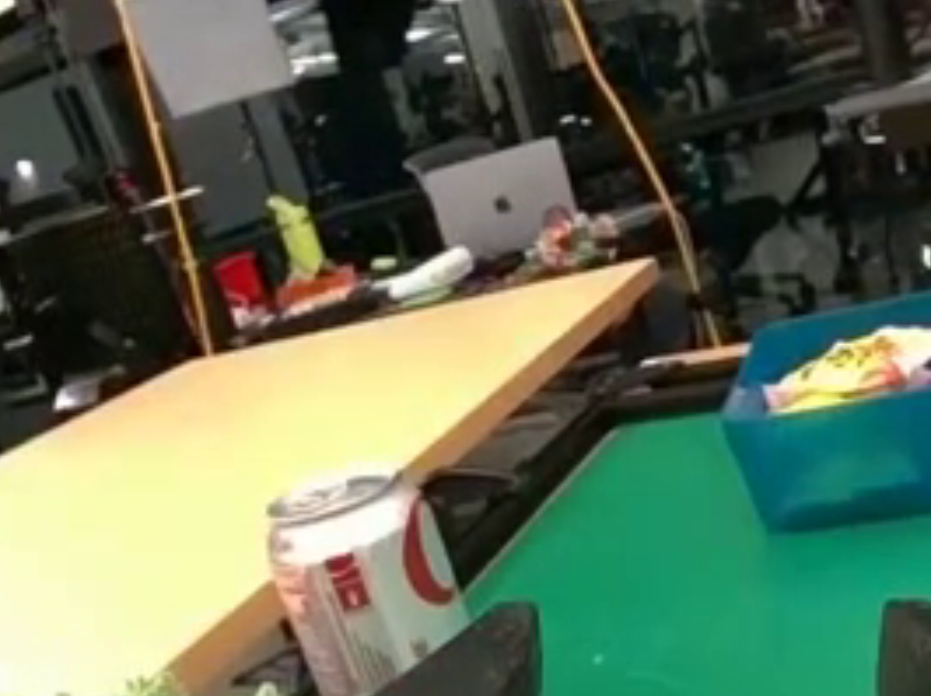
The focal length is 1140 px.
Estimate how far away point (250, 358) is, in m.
1.449
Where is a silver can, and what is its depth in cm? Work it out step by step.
Location: (355, 554)
Endpoints: (287, 615), (442, 550)
Apparent size = √((442 − 287)² + (615 − 550)²) = 168 px
Real size ≈ 6.3 cm
Distance = focal length × real size / apparent size = 1140 × 6.3 / 168 = 42.8 cm
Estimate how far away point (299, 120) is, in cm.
300.0
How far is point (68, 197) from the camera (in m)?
2.303
